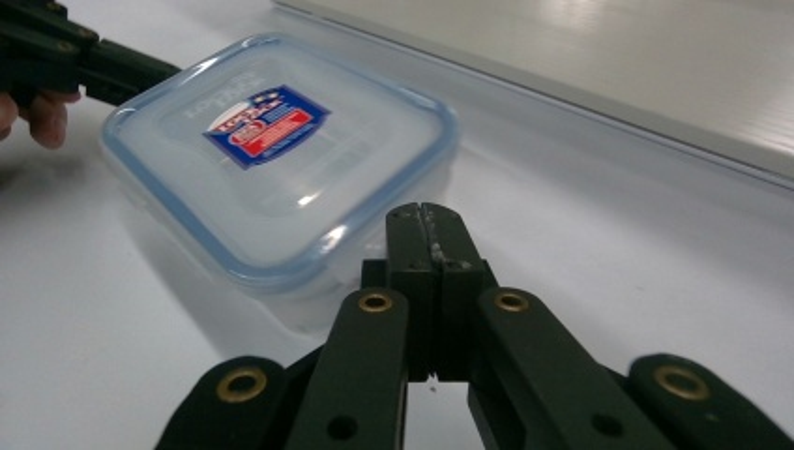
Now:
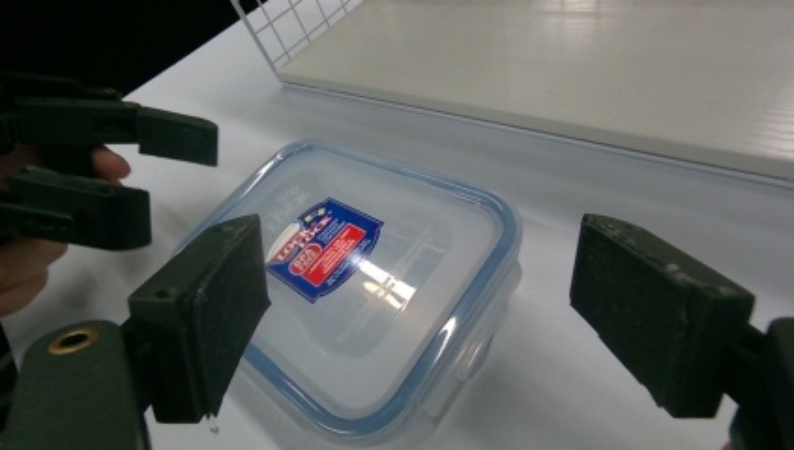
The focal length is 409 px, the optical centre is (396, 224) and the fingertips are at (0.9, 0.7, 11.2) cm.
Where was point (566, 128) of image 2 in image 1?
[562, 90]
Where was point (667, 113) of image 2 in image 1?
[667, 91]
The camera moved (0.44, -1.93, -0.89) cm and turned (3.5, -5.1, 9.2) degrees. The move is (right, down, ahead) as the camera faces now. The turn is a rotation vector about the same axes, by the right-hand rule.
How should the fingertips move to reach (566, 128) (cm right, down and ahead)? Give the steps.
Same point in image 1: (562, 90)
Lens distortion: small
Corrected for the turn = (562, 90) rotated by (-3.5, 5.1, -9.2) degrees = (580, 85)
Parallax in y = 85 - 128 = -43 px
Pixels from centre = 85 - 224 = -139 px
Depth = (focal length · move down - pixels from centre · move ahead) / parallax = (409 · (-1.93) - (-139) · (-0.89)) / (-43) = (-789.37 - 123.71) / (-43) = -913.08 / (-43) = 21.2 cm
Right of the camera = (x - centre x) · depth / focal length = (566 - 396) · 21.2 / 409 = 8.8 cm
Down from the camera = (y - centre y) · depth / focal length = (128 - 224) · 21.2 / 409 = -5.0 cm
From the fingertips = (right, down, depth) - fingertips = (8.8, -5.0, 21.2) - (0.9, 0.7, 11.2) = (7.9, -5.7, 10.0) cm
Would the fingertips close on that exact spot? no
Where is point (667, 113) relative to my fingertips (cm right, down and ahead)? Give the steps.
Same point in image 1: (667, 91)
Lens distortion: small
Corrected for the turn = (667, 91) rotated by (-3.5, 5.1, -9.2) degrees = (691, 65)
Parallax in y = 65 - 113 = -48 px
Pixels from centre = 65 - 224 = -159 px
Depth = (focal length · move down - pixels from centre · move ahead) / parallax = (409 · (-1.93) - (-159) · (-0.89)) / (-48) = (-789.37 - 141.51) / (-48) = -930.88 / (-48) = 19.4 cm
Right of the camera = (x - centre x) · depth / focal length = (667 - 396) · 19.4 / 409 = 12.9 cm
Down from the camera = (y - centre y) · depth / focal length = (113 - 224) · 19.4 / 409 = -5.3 cm
From the fingertips = (right, down, depth) - fingertips = (12.9, -5.3, 19.4) - (0.9, 0.7, 11.2) = (12.0, -6.0, 8.2) cm
Would the fingertips close on that exact spot? no
